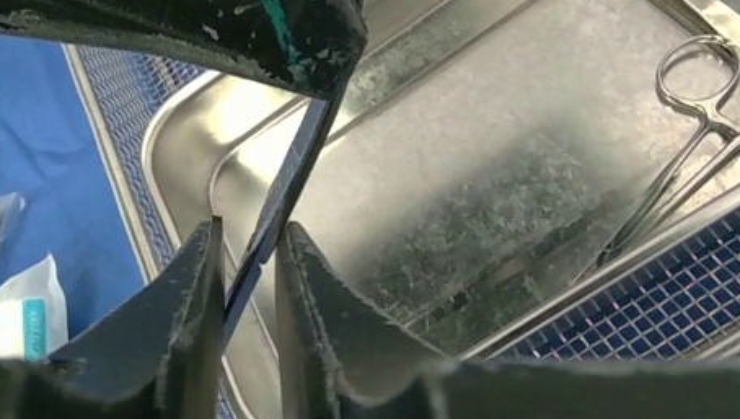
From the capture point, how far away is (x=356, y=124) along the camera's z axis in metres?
0.31

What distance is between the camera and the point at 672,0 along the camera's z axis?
0.28 metres

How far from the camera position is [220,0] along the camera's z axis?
0.307 feet

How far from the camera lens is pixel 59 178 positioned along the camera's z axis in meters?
0.36

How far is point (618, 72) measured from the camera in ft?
0.92

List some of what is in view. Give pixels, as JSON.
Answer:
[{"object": "slim flat steel instrument", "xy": [297, 162]}]

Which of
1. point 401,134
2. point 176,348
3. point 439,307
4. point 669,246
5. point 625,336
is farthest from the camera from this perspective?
point 401,134

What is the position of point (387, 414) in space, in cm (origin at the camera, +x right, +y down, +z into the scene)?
(0.1, 1.2, 4.4)

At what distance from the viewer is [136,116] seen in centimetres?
30.9

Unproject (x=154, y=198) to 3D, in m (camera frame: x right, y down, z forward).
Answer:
(-0.085, -0.004, 0.267)

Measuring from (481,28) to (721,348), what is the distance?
16.9cm

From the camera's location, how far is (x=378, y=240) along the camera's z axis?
0.28 m

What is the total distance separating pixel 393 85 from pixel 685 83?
10.9 centimetres

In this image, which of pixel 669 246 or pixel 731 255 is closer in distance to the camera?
pixel 669 246

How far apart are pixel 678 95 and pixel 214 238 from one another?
0.20 meters

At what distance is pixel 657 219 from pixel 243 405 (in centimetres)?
15.1

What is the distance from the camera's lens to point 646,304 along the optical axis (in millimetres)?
247

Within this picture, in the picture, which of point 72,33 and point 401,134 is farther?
point 401,134
